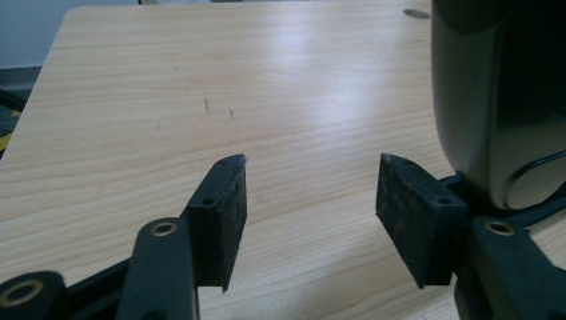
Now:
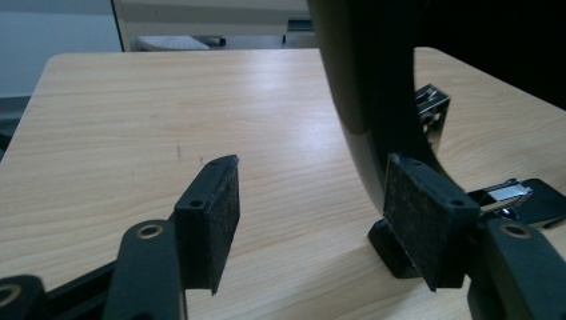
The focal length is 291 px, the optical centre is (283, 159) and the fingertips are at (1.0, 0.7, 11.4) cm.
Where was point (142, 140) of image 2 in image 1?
[166, 93]
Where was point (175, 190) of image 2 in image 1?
[204, 144]
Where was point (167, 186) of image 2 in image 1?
[196, 140]
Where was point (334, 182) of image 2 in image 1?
[381, 137]
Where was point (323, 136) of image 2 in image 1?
[365, 90]
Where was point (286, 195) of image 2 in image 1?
[328, 151]
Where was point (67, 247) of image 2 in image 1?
[92, 201]
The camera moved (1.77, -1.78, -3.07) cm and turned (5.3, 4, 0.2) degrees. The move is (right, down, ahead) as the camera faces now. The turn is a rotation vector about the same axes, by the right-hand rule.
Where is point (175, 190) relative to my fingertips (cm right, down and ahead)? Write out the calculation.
In image 1: (204, 144)
Lens distortion: small
With the camera's turn undone = (204, 144) rotated by (-5.3, -4, -0.2) degrees = (182, 171)
Parallax in y = 171 - 190 = -19 px
Pixels from centre = 171 - 159 = 12 px
Depth = (focal length * move down - pixels from centre * move ahead) / parallax = (291 * (-1.78) - 12 * (-3.07)) / (-19) = (-517.98 - (-36.84)) / (-19) = -481.14 / (-19) = 25.3 cm
Right of the camera = (x - centre x) * depth / focal length = (175 - 283) * 25.3 / 291 = -9.4 cm
Down from the camera = (y - centre y) * depth / focal length = (190 - 159) * 25.3 / 291 = 2.7 cm
Offset = (right, down, depth) - fingertips = (-9.4, 2.7, 25.3) - (1.0, 0.7, 11.4) = (-10.4, 2.0, 13.9) cm
Is that point where the fingertips would close? no
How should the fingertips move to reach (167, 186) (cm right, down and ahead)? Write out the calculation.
In image 1: (196, 140)
Lens distortion: small
With the camera's turn undone = (196, 140) rotated by (-5.3, -4, -0.2) degrees = (174, 167)
Parallax in y = 167 - 186 = -19 px
Pixels from centre = 167 - 159 = 8 px
Depth = (focal length * move down - pixels from centre * move ahead) / parallax = (291 * (-1.78) - 8 * (-3.07)) / (-19) = (-517.98 - (-24.56)) / (-19) = -493.42 / (-19) = 26.0 cm
Right of the camera = (x - centre x) * depth / focal length = (167 - 283) * 26.0 / 291 = -10.4 cm
Down from the camera = (y - centre y) * depth / focal length = (186 - 159) * 26.0 / 291 = 2.4 cm
Offset = (right, down, depth) - fingertips = (-10.4, 2.4, 26.0) - (1.0, 0.7, 11.4) = (-11.4, 1.7, 14.6) cm
Is that point where the fingertips would close? no
